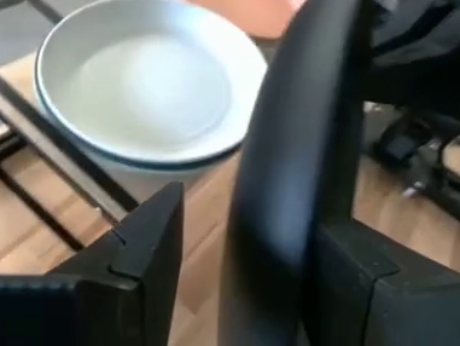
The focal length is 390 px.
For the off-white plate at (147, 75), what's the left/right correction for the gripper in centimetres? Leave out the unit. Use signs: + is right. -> -6.0
